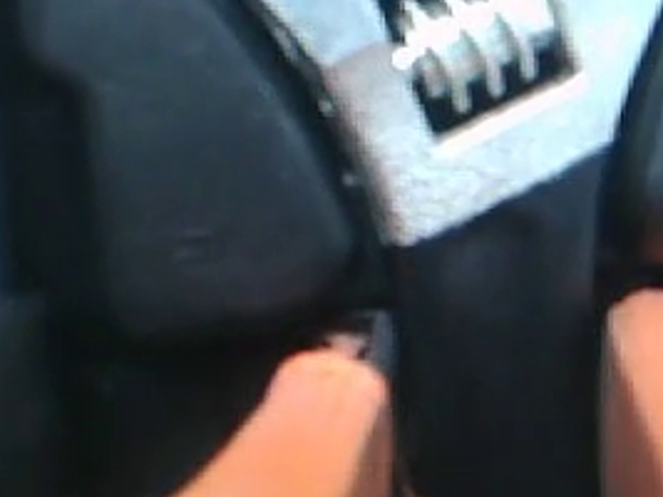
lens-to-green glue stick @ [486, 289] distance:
no green glue stick visible
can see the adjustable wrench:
Y
